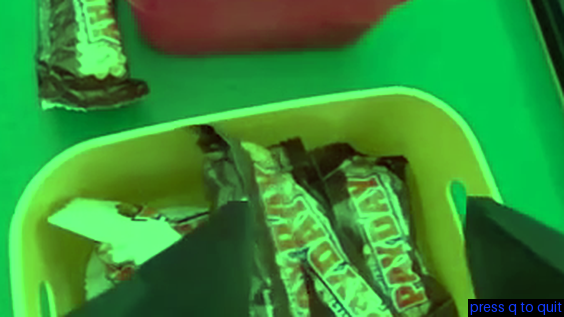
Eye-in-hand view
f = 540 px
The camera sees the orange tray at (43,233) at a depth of 170 millimetres.
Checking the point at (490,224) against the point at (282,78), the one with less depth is the point at (490,224).
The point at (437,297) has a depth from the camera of 210 millimetres.
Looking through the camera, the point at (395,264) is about 206 millimetres away.
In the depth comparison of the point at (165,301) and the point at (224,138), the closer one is the point at (165,301).
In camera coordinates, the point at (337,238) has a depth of 211 millimetres.
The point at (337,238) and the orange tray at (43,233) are 104 millimetres apart.
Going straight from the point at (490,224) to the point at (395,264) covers 118 millimetres.
